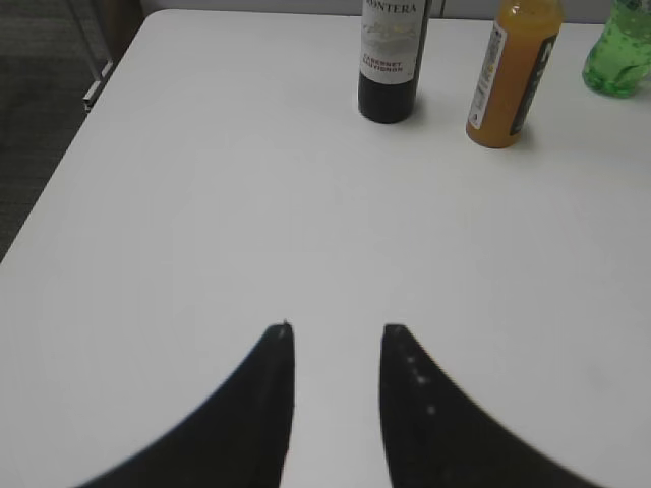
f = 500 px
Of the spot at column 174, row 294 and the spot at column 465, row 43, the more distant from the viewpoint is the spot at column 465, row 43.
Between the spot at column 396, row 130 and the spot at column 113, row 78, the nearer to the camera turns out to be the spot at column 396, row 130.
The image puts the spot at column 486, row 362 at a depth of 33.4 cm.
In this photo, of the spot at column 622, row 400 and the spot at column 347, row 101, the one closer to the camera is the spot at column 622, row 400.
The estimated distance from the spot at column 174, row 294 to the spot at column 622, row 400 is 31.2 cm.
